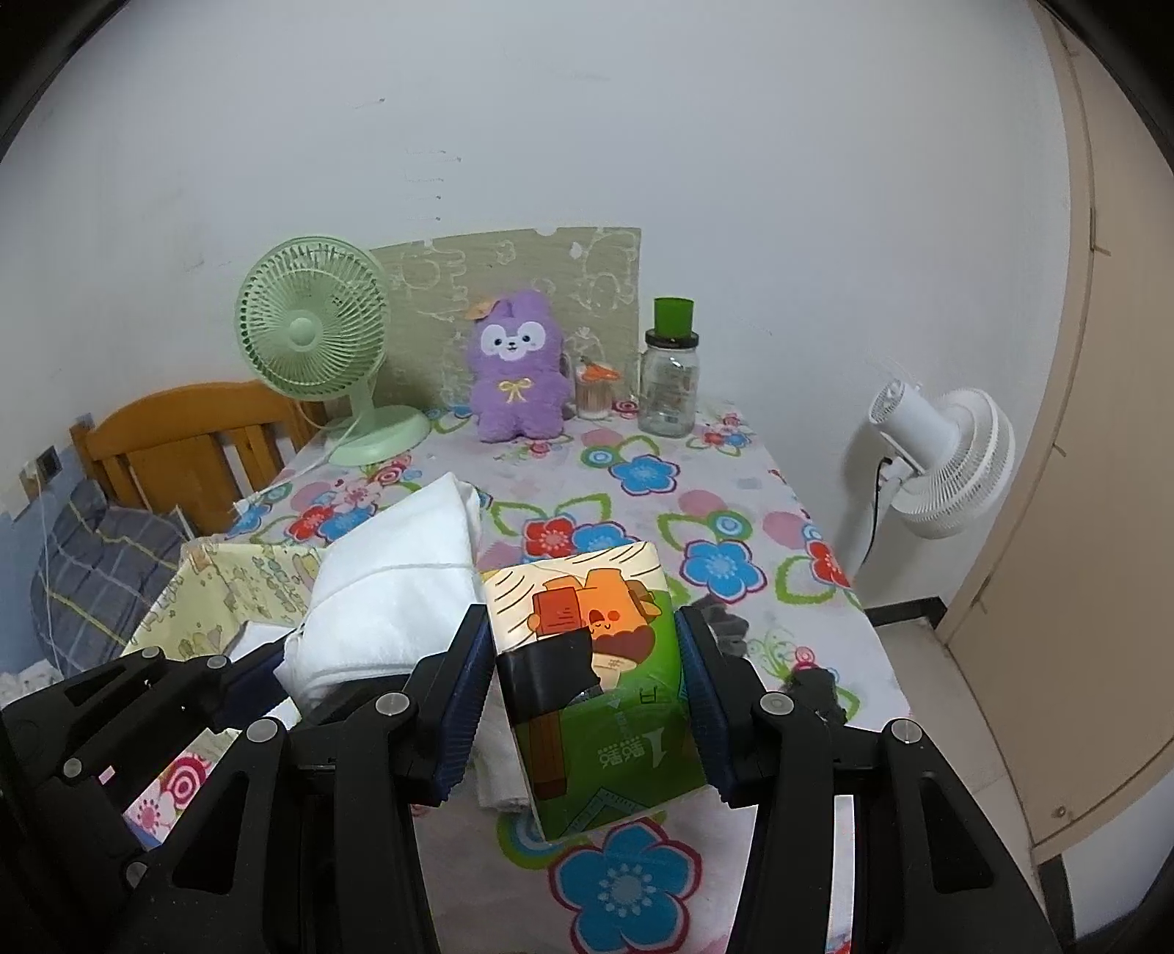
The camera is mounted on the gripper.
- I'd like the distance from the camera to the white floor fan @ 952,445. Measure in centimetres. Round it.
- 56cm
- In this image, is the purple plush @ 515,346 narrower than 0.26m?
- Yes
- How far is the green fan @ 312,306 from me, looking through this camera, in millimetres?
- 417mm
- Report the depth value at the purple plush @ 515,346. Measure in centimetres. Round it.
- 59cm
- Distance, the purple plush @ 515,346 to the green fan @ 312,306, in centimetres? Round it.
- 28cm
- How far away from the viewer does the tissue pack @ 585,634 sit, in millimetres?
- 107mm
